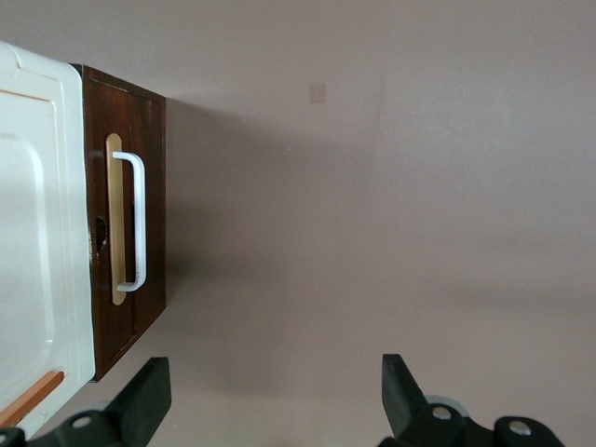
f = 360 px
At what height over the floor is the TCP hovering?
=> 16.5 inches
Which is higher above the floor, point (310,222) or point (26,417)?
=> Point (26,417)
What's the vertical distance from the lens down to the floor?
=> 22.3 inches
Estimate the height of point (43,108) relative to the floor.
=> 9.9 inches
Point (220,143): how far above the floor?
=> 0.0 inches
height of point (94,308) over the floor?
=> 8.0 inches
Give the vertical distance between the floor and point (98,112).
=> 6.8 inches
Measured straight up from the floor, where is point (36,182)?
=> 10.5 inches
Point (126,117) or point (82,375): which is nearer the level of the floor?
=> Point (126,117)
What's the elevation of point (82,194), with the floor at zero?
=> 8.2 inches
